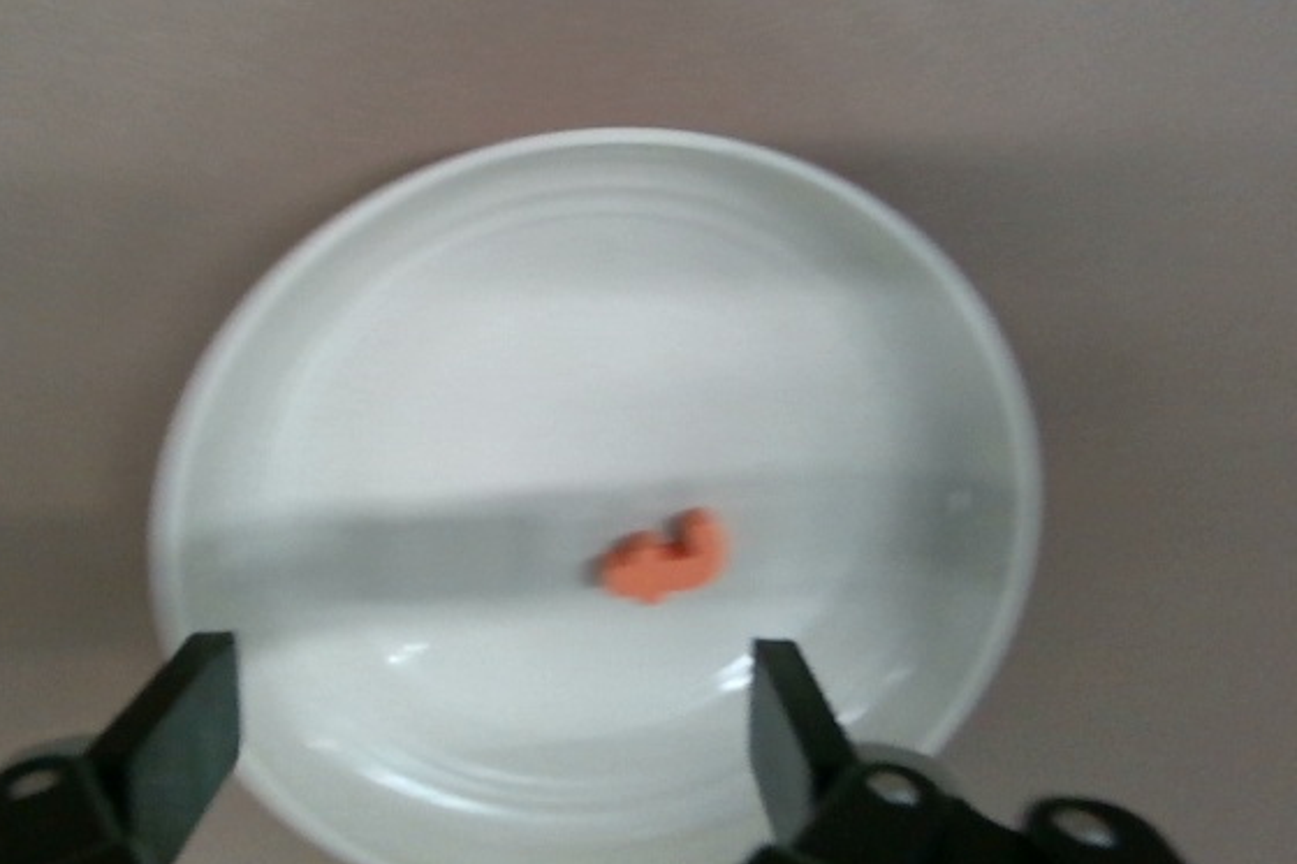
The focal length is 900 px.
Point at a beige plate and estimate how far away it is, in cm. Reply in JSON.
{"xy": [577, 332], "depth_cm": 20.6}
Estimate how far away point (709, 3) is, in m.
0.193
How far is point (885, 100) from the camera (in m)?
0.201
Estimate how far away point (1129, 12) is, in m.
0.201
